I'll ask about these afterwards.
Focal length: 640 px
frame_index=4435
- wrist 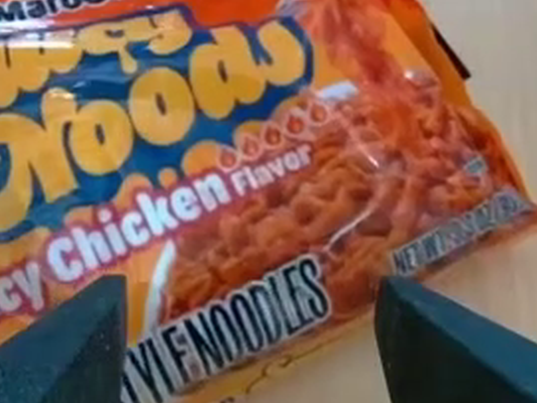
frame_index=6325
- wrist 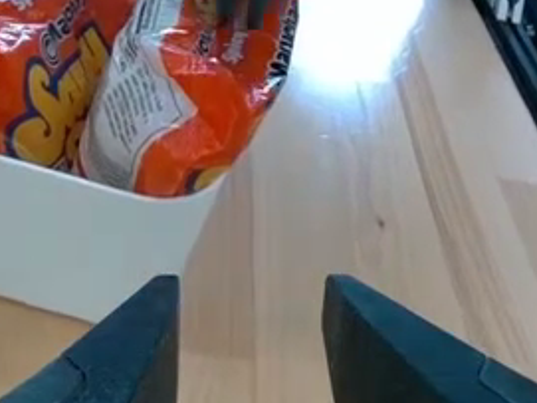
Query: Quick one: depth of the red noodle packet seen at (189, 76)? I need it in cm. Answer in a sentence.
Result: As far as I can tell, the red noodle packet seen at (189, 76) is 17.4 centimeters from the camera.
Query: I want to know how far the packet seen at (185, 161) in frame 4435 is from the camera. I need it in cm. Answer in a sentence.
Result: The distance from the camera to the packet seen at (185, 161) in frame 4435 is 12.5 centimeters.
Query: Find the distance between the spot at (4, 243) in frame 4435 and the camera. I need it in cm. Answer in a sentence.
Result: Relative to the camera, the spot at (4, 243) in frame 4435 sits at a depth of 11.4 centimeters.
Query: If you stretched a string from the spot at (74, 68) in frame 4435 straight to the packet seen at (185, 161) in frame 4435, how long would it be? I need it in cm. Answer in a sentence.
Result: A string stretched from the spot at (74, 68) in frame 4435 to the packet seen at (185, 161) in frame 4435 would measure 3.0 centimeters.
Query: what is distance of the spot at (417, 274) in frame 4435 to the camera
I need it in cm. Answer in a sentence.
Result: The range from the camera to the spot at (417, 274) in frame 4435 is 13.7 centimeters.
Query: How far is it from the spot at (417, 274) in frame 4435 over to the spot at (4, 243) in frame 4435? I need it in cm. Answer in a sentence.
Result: Going straight from the spot at (417, 274) in frame 4435 to the spot at (4, 243) in frame 4435 covers 8.2 centimeters.
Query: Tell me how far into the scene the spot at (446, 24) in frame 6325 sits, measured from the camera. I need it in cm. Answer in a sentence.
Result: Relative to the camera, the spot at (446, 24) in frame 6325 sits at a depth of 50.6 centimeters.
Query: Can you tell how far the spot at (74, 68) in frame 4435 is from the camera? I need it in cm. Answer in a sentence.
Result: Relative to the camera, the spot at (74, 68) in frame 4435 sits at a depth of 12.6 centimeters.
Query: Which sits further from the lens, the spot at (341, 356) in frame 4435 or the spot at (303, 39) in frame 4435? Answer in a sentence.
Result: Looking at the spot at (303, 39) in frame 4435 and the spot at (341, 356) in frame 4435, the one further back is the spot at (341, 356) in frame 4435.
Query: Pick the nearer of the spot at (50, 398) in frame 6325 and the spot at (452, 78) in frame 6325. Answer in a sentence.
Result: For the spot at (50, 398) in frame 6325 versus the spot at (452, 78) in frame 6325, closer to the camera is the spot at (50, 398) in frame 6325.
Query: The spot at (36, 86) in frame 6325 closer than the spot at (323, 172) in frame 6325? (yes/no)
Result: Yes
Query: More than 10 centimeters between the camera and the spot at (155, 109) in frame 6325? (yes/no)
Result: Yes
